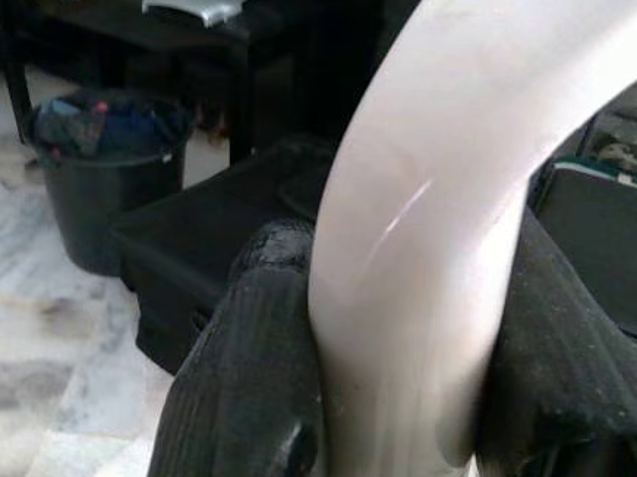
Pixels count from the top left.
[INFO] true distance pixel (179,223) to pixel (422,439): 31.7 inches
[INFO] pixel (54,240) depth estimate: 44.5 inches
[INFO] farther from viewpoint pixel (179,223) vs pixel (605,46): pixel (179,223)
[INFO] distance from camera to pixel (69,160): 35.9 inches
